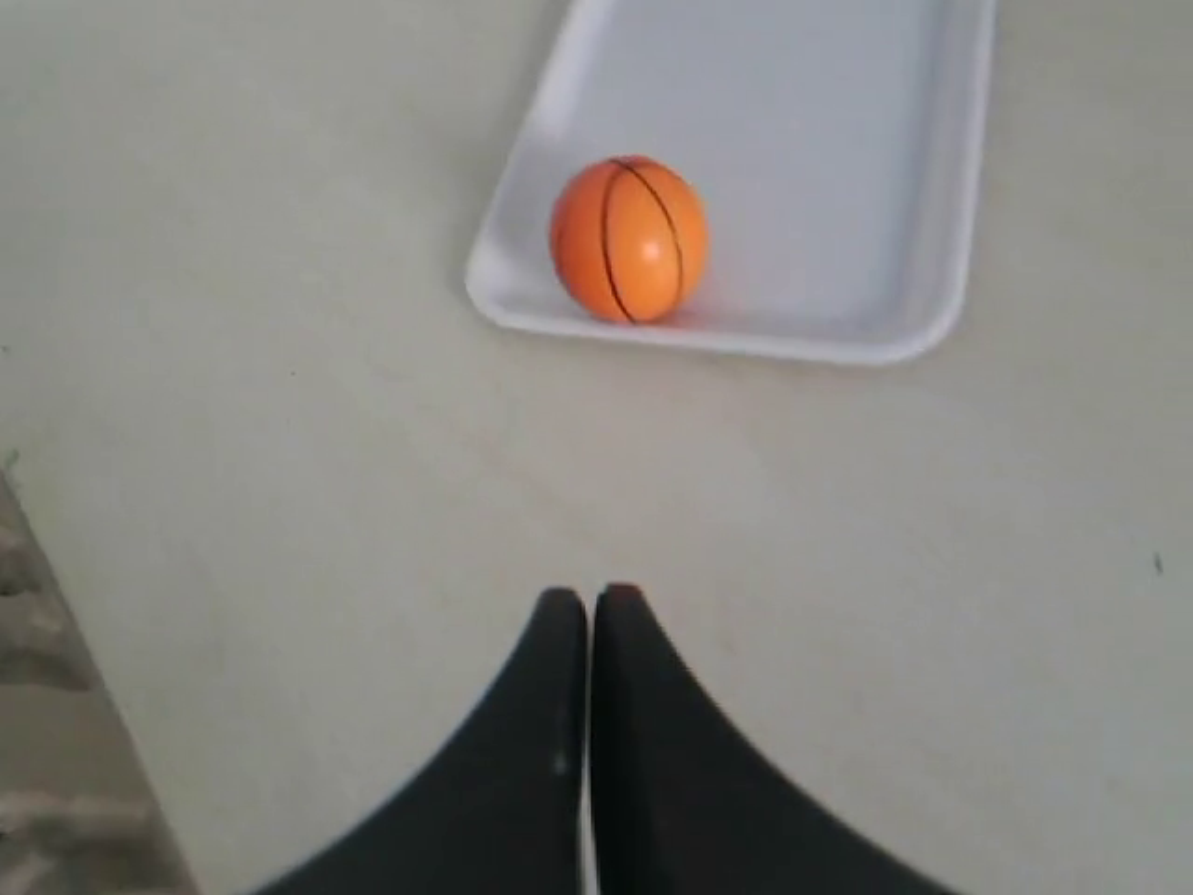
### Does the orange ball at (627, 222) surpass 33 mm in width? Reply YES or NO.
YES.

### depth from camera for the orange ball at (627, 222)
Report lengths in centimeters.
32.2 cm.

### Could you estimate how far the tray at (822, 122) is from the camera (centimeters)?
40.2 cm.

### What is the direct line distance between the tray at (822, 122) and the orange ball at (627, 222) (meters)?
0.133 m.

